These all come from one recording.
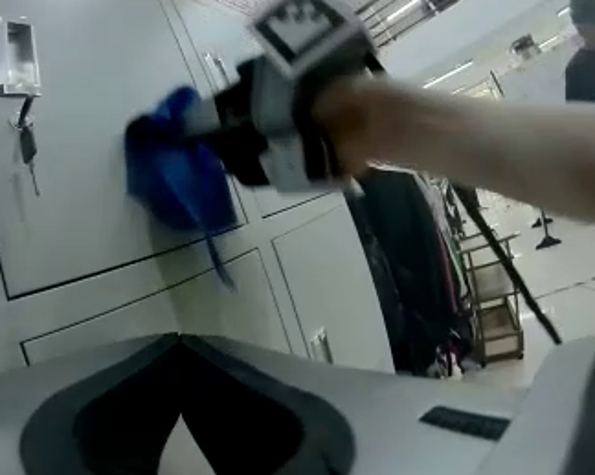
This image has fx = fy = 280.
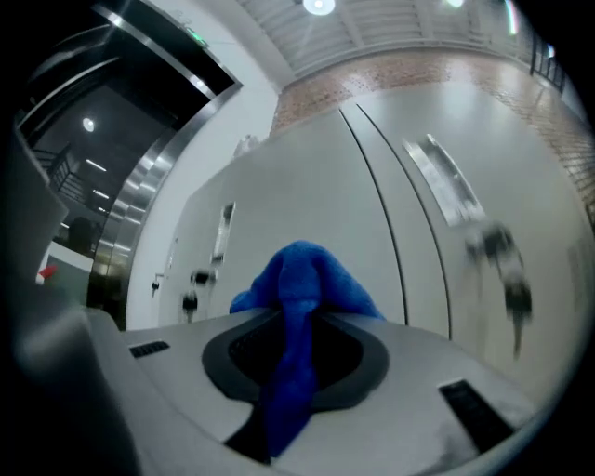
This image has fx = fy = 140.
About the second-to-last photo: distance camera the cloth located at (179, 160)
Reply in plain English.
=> It's roughly 22.9cm from the lens.
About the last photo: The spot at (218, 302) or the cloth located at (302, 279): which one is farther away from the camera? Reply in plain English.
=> The farther one is the spot at (218, 302).
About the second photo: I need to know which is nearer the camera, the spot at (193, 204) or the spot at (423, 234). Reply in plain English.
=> Looks like the spot at (423, 234).
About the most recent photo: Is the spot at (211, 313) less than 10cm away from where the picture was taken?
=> no
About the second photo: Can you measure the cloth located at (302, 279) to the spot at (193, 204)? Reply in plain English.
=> It comes to 46.1cm.
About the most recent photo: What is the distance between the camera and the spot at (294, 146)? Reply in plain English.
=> 20.1cm or so.
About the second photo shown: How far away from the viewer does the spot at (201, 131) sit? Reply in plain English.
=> Its depth is about 56.4cm.
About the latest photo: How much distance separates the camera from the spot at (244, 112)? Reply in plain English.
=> Somewhere near 95.1cm.
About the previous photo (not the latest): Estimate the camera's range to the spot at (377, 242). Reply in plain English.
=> Its depth is about 121.8cm.
